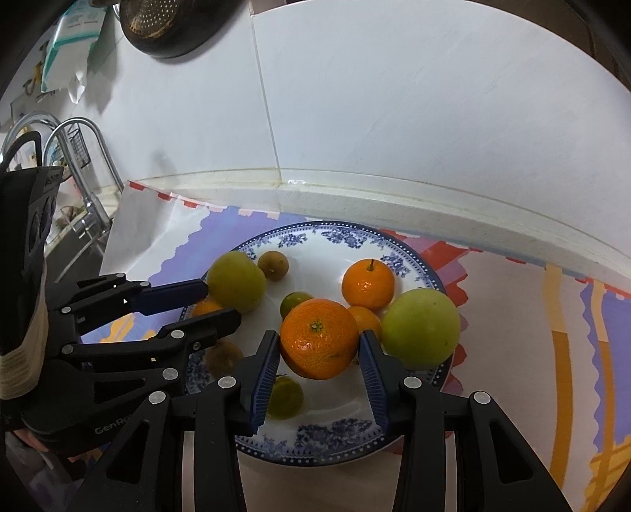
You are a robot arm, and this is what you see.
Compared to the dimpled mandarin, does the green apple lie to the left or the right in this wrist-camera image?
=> right
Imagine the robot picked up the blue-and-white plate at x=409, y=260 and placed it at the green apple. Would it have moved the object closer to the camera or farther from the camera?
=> closer
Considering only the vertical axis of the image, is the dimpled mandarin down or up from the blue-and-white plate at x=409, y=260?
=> down
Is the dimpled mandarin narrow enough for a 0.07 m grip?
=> Yes
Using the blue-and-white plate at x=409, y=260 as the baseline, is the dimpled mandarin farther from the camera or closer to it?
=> closer
